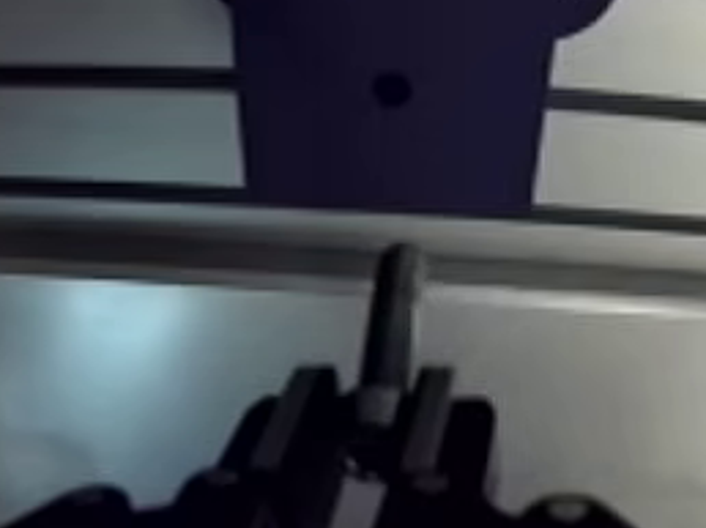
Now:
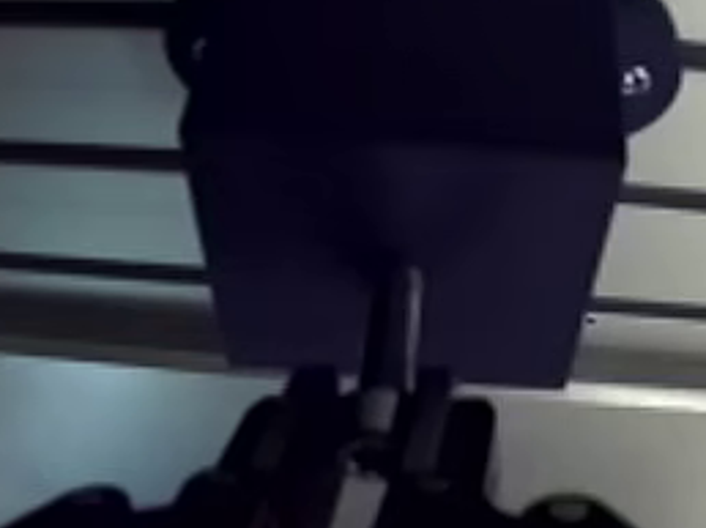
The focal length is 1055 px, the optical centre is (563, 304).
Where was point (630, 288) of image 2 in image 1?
[587, 196]
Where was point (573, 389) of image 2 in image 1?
[547, 295]
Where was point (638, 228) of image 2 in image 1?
[591, 135]
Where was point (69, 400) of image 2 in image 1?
[98, 329]
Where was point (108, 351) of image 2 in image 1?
[136, 272]
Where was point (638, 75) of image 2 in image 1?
out of view
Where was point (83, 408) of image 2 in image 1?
[110, 338]
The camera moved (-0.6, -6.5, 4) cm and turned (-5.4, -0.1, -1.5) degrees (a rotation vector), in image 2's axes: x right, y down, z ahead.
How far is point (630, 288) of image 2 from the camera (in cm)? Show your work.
Same point in image 1: (587, 196)
Lens distortion: small
With the camera's turn undone = (587, 196) rotated by (5.4, 0.1, 1.5) degrees = (593, 95)
Parallax in y = 95 - 288 = -193 px
Pixels from centre = 95 - 304 = -209 px
Depth = (focal length · move down - pixels from centre · move ahead) / parallax = (1055 · (-6.5) - (-209) · 4) / (-193) = (-6857.5 - (-836)) / (-193) = -6021.5 / (-193) = 31.2 cm
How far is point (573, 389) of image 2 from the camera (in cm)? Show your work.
Same point in image 1: (547, 295)
Lens distortion: small
With the camera's turn undone = (547, 295) rotated by (5.4, 0.1, 1.5) degrees = (550, 195)
Parallax in y = 195 - 389 = -194 px
Pixels from centre = 195 - 304 = -109 px
Depth = (focal length · move down - pixels from centre · move ahead) / parallax = (1055 · (-6.5) - (-109) · 4) / (-194) = (-6857.5 - (-436)) / (-194) = -6421.5 / (-194) = 33.1 cm
